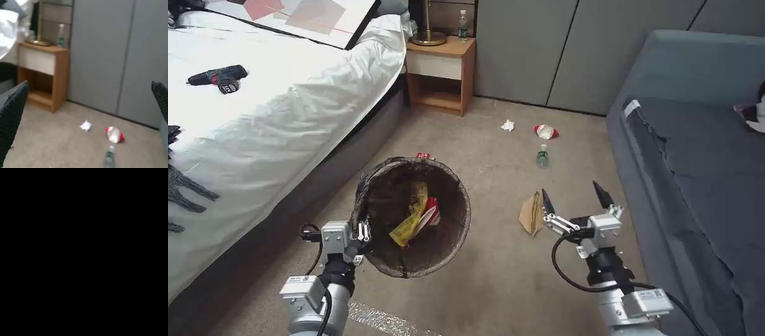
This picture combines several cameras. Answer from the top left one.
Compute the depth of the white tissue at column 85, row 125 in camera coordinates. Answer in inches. 45.4 in.
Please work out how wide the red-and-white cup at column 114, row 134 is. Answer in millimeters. 114 mm.
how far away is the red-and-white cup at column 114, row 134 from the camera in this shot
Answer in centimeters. 104.4 cm.
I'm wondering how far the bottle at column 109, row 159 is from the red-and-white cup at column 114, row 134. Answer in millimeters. 254 mm.
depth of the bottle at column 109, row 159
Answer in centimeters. 81.1 cm.
